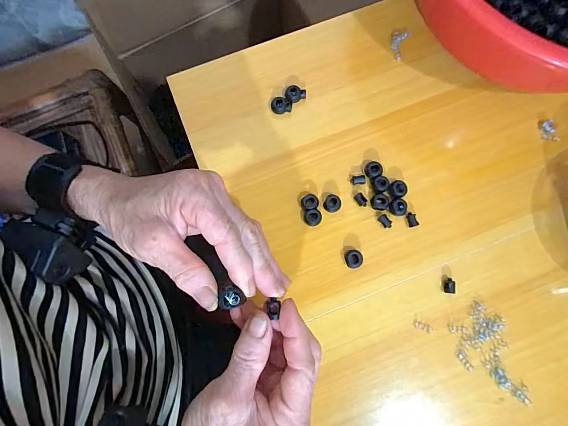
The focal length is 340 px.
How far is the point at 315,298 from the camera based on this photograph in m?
0.327

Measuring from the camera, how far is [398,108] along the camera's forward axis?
36.6cm

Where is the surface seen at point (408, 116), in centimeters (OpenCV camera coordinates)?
(13.4, -10.4, 36.3)

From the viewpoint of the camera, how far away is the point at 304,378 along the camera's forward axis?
213 millimetres

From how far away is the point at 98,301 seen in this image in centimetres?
30.0

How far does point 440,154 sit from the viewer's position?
13.95 inches

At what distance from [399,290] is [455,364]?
83 millimetres

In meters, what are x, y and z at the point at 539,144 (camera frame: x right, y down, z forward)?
(0.271, -0.073, 0.356)

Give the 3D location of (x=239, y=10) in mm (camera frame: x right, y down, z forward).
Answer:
(-100, -457, 762)

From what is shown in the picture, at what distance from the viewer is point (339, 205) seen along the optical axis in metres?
0.335

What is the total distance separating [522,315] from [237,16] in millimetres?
780

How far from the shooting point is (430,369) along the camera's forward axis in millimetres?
317

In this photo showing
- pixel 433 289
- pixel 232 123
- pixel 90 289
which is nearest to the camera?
pixel 90 289

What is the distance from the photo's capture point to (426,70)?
37.4 centimetres

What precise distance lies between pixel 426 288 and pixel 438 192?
9.8 cm

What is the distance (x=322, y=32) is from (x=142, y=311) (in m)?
0.360

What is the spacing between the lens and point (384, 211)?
33.7 centimetres

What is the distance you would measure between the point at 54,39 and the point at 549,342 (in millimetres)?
1195

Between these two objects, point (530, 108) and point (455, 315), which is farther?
point (530, 108)

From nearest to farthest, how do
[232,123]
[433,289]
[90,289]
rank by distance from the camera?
[90,289], [433,289], [232,123]

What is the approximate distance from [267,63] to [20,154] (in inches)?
9.79

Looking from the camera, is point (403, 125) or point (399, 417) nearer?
point (399, 417)

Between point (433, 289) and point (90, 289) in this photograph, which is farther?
point (433, 289)
